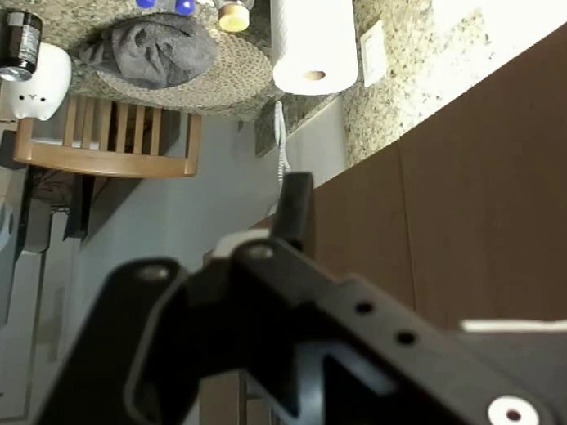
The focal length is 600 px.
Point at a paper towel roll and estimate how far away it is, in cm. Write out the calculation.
Position in the image: (312, 13)
Edges: (270, 10), (353, 8)
Size in pixels = √((353 - 270)² + (10 - 8)²) = 83 px
True size ≈ 15.5 cm
Depth = focal length × true size / size in pixels = 600 × 15.5 / 83 = 112.0 cm
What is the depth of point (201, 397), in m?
0.894
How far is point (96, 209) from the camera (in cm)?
360.5
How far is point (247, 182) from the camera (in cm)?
168.9
